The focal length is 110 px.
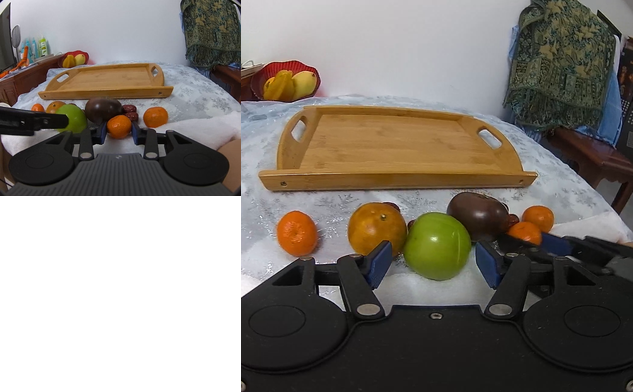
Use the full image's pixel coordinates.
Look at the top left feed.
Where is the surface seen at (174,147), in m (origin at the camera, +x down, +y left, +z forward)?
(0.033, -0.036, 0.061)

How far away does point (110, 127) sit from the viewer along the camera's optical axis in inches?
5.06

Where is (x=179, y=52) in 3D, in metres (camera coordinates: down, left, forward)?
(-0.323, -0.447, 0.699)

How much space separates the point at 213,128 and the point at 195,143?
104 mm

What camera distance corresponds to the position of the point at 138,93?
0.246 m

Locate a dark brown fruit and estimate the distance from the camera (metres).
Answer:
(104,109), 0.166 metres

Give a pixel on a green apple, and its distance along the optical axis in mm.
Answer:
(75, 117), 163 mm

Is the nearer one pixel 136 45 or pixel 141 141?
pixel 141 141

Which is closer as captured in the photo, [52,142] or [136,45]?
[52,142]

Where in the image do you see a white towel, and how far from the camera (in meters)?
(196, 129), 0.128 meters

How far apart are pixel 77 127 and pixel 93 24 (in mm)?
804

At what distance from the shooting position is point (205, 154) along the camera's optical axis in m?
0.046

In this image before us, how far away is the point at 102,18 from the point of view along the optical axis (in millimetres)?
669

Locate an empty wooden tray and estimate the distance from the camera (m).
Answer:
(105, 93), 0.258 m

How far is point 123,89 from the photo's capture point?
245 mm

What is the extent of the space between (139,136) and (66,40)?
96.3 cm

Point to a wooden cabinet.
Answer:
(23, 78)

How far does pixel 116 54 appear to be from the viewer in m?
0.788

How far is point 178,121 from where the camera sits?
0.505 feet

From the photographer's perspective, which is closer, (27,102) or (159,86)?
(159,86)

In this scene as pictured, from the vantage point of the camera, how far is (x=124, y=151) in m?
0.133

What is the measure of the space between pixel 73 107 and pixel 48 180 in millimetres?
151

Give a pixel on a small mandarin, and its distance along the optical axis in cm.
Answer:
(119, 125), 12.7 cm
